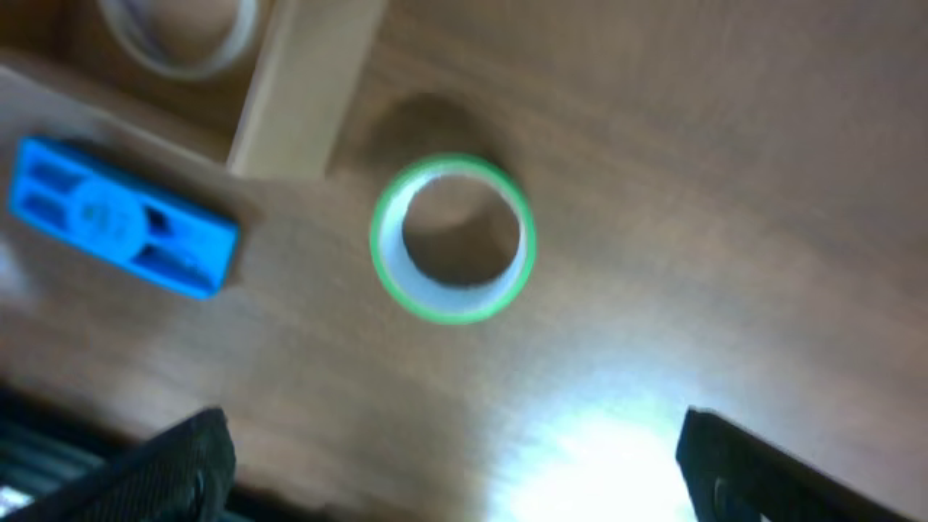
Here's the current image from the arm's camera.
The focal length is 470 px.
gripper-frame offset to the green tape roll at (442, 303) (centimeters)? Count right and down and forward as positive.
(-1.1, 7.2, 17.7)
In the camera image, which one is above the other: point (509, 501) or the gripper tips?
the gripper tips
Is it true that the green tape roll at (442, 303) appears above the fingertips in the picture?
yes
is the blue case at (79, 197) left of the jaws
yes
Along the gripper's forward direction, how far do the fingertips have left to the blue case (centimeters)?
21.4
